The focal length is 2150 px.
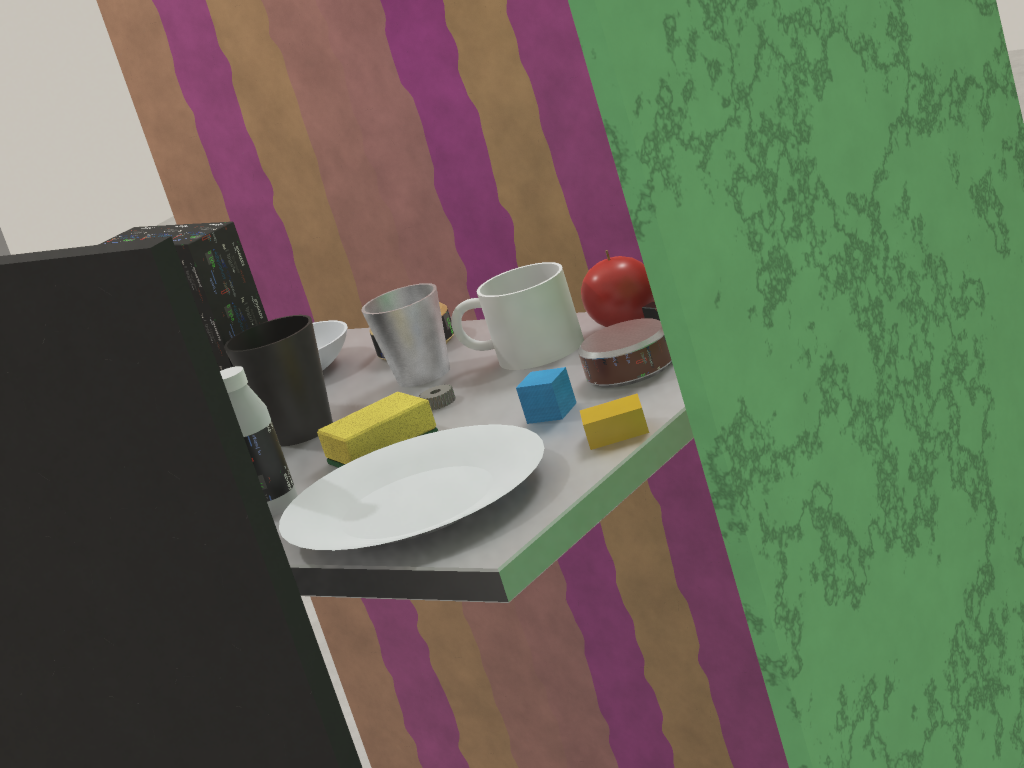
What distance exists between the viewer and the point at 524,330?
2.06m

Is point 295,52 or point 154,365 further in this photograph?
point 295,52

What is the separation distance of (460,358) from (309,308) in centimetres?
68.8

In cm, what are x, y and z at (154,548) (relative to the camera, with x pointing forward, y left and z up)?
(148.6, 24.7, -11.4)

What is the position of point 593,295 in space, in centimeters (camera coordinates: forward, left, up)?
(207.4, -7.9, 8.5)

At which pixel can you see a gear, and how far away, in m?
[439, 396], 2.033 m

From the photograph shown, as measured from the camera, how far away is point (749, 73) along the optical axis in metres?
1.49

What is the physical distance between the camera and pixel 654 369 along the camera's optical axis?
1.94m

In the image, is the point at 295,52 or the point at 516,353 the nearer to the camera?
the point at 516,353

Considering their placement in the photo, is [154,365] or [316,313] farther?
[316,313]

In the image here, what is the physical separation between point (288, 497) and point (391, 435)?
0.374ft

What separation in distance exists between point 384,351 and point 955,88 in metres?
0.65

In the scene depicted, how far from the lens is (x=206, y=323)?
2083 mm

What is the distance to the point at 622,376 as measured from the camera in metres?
1.94

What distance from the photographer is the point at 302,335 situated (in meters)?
2.03

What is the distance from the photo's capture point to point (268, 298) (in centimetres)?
285.2

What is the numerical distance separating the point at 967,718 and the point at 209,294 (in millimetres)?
822

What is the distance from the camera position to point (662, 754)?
2801 millimetres

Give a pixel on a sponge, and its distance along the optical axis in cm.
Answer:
(376, 428), 193.5 cm
